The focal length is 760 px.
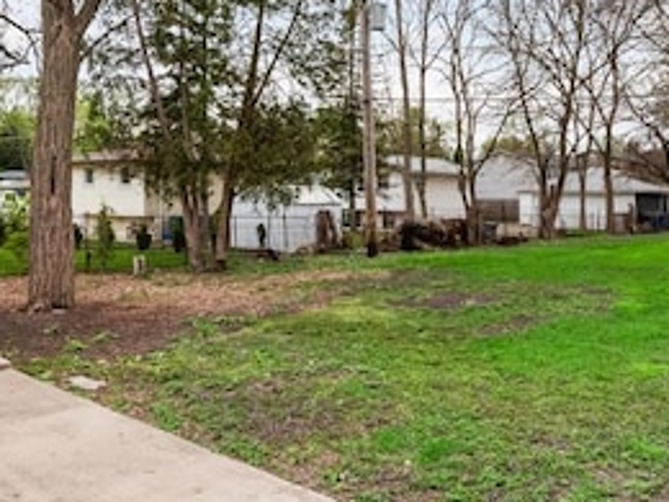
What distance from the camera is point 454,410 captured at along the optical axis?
4.45 meters

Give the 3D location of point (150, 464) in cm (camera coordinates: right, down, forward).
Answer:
(-87, 99, 380)

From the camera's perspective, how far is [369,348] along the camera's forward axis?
20.2ft

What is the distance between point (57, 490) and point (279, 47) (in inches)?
449

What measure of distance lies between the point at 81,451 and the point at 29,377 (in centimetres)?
172

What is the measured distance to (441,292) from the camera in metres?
9.50

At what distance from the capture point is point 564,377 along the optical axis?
5119 mm

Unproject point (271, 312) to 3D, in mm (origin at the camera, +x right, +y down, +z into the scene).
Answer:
(-647, 607, 8089)

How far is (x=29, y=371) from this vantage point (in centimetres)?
564

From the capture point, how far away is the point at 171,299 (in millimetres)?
9109

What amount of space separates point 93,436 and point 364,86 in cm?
1203

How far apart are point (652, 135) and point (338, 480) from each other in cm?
2704

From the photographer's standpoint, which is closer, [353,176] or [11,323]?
[11,323]

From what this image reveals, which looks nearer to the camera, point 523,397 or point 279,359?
point 523,397

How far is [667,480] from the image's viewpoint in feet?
11.2

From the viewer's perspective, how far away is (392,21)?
20.7 metres

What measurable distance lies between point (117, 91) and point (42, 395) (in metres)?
9.71

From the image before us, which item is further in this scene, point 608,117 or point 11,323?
point 608,117

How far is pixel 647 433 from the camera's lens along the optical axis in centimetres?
398

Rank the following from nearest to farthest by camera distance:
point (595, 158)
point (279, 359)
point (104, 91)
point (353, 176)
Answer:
1. point (279, 359)
2. point (104, 91)
3. point (353, 176)
4. point (595, 158)

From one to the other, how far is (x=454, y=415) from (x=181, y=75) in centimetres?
1052

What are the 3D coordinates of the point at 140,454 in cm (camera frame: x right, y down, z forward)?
(-95, 98, 394)

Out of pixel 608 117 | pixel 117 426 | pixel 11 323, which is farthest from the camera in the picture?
pixel 608 117
